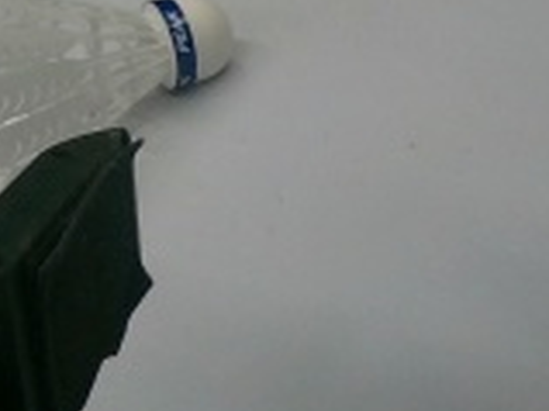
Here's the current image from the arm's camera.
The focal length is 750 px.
Query: In terms of distance from the camera, by what margin does pixel x=70, y=105 exceed pixel x=402, y=367? Use a full sentence.
Result: The camera's distance to pixel x=70, y=105 is greater than its distance to pixel x=402, y=367 by 47mm.
Query: In terms of distance from the camera, by what margin does pixel x=94, y=39 exceed pixel x=108, y=385? Use a full sentence.
Result: The camera's distance to pixel x=94, y=39 is greater than its distance to pixel x=108, y=385 by 35mm.
Query: In terms of distance from the camera, by what margin does pixel x=288, y=60 exceed pixel x=146, y=333? Use a full sentence.
Result: The camera's distance to pixel x=288, y=60 is greater than its distance to pixel x=146, y=333 by 57mm.
Query: Could you check if pixel x=378, y=305 is closer to the camera than 300mm? Return a boolean.
Result: True
Query: Distance of pixel x=94, y=39 relative to pixel x=146, y=333? Use a full sentence.
Result: In the real scene, pixel x=146, y=333 and pixel x=94, y=39 are separated by 78mm, point to point.
Query: Pixel x=378, y=305 from pixel x=402, y=367, distance? Use a full sentence.
Result: Measured point to point, pixel x=378, y=305 and pixel x=402, y=367 are 15mm apart.
Query: I need the actual distance from pixel x=70, y=105 to pixel x=288, y=60, not the on-screen one. Use a full sentence.
Result: Pixel x=70, y=105 and pixel x=288, y=60 sit about 66mm from each other.
